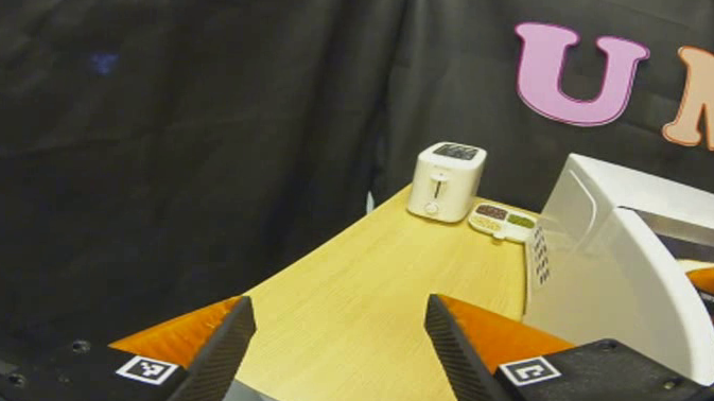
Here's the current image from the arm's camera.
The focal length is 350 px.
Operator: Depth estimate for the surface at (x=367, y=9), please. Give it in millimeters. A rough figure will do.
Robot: 684 mm
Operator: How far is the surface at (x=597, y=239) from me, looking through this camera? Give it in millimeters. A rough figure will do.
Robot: 294 mm
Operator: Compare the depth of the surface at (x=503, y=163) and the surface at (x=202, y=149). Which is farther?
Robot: The surface at (x=503, y=163)
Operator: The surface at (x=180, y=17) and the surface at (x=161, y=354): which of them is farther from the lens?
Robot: The surface at (x=180, y=17)
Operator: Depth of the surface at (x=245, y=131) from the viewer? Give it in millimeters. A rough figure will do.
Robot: 594 mm
